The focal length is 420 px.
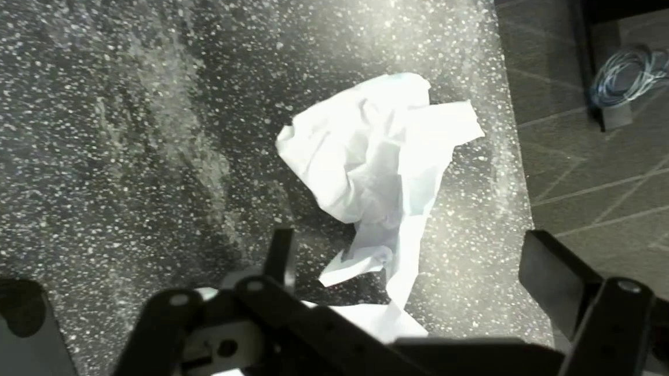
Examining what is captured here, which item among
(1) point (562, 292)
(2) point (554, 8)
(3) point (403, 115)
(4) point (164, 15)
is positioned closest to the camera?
(1) point (562, 292)

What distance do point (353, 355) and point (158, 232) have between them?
0.888 feet

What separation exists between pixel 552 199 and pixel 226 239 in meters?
1.08

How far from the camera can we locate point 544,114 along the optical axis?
3.671ft

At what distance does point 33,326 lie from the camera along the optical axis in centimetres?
31.0

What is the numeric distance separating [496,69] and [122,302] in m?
0.32

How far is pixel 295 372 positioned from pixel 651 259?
1.42 metres

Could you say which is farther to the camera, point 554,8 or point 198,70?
point 554,8

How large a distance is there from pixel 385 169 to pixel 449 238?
98 millimetres

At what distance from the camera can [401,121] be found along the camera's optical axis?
230 millimetres

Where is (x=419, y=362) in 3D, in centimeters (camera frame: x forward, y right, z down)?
(8.7, 1.7, 3.6)

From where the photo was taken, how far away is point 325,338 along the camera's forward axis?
88 mm

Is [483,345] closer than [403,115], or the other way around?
[483,345]

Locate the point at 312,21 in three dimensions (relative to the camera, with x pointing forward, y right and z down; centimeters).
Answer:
(27.4, -1.4, -10.8)

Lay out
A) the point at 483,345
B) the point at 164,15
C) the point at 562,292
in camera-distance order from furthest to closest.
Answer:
the point at 164,15 → the point at 562,292 → the point at 483,345

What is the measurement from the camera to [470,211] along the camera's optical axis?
0.30 meters

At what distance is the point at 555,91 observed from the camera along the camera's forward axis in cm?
110.4

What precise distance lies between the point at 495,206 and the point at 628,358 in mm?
221

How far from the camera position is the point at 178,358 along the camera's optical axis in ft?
0.29

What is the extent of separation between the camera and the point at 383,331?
0.936ft

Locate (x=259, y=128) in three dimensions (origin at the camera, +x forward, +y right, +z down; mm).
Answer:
(294, -52, -41)

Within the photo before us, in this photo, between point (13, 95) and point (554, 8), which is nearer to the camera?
point (13, 95)

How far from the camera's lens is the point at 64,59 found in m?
0.29
